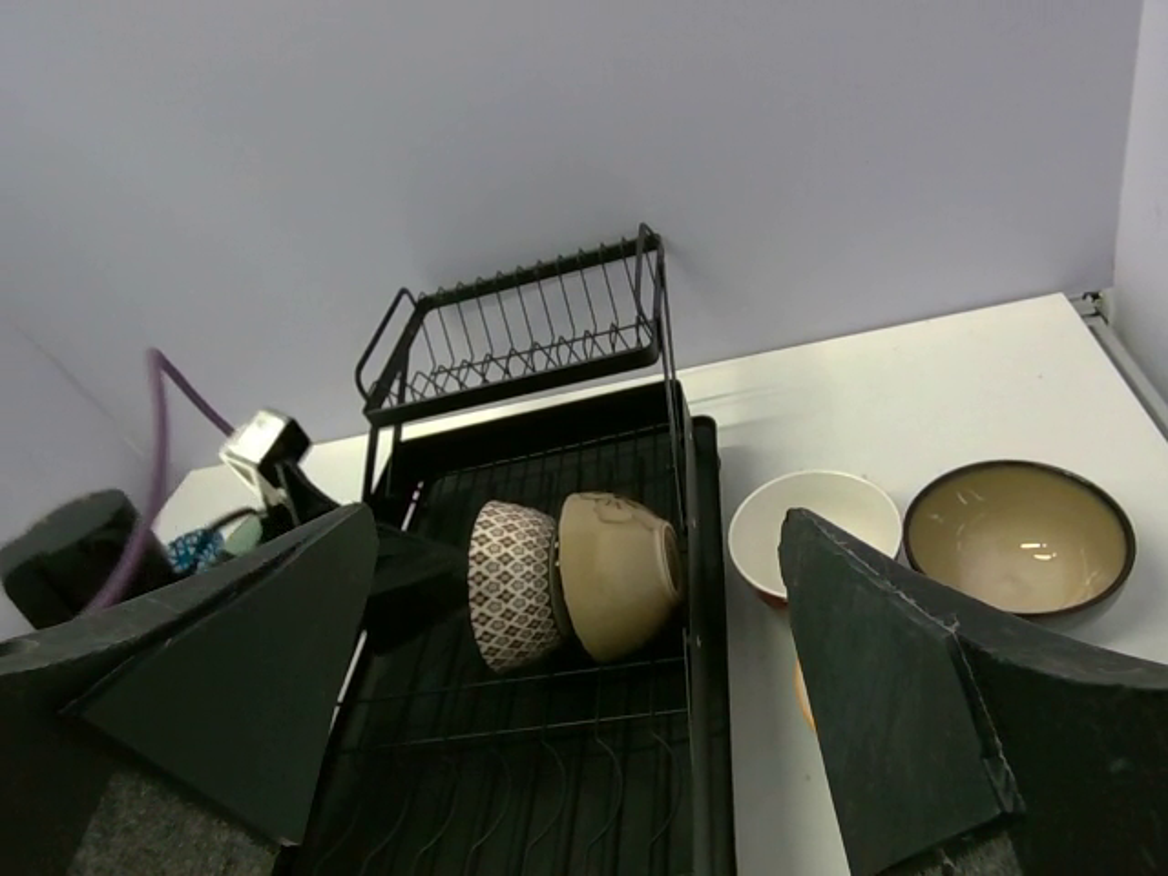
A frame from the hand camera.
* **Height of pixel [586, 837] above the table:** 0.8 in.
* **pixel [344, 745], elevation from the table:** 0.9 in.
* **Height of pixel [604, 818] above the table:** 0.8 in.
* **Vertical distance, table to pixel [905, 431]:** 0.0 in.
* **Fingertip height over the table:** 13.6 in.
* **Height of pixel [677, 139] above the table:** 9.4 in.
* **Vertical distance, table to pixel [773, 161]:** 7.7 in.
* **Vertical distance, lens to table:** 17.6 in.
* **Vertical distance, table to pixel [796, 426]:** 0.0 in.
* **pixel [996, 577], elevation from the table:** 0.9 in.
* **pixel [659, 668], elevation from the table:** 0.9 in.
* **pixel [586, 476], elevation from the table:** 1.1 in.
